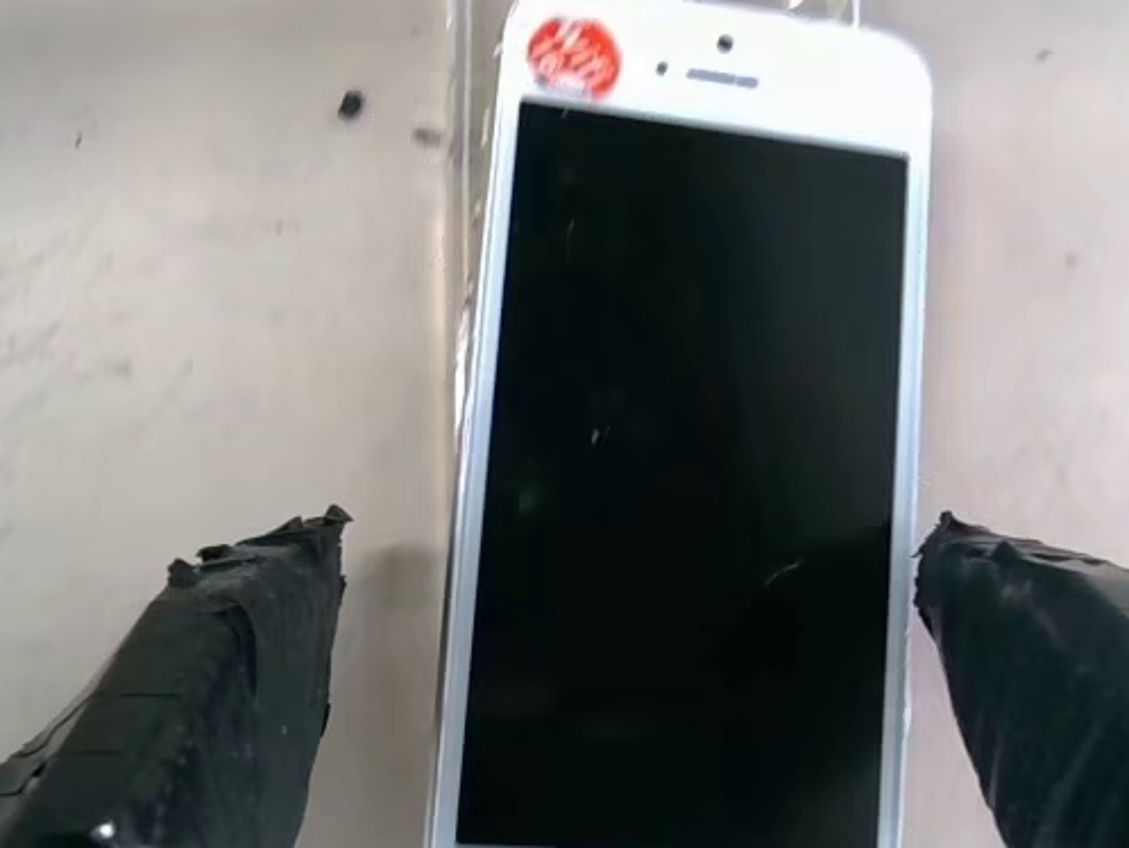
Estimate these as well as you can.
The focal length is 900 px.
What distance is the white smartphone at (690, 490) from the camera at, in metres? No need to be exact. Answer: roughly 0.10 metres
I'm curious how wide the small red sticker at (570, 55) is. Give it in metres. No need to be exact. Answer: roughly 0.01 metres
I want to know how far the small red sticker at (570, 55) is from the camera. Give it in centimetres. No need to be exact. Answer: roughly 11 centimetres
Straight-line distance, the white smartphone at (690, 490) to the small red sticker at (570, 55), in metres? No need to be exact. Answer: roughly 0.05 metres
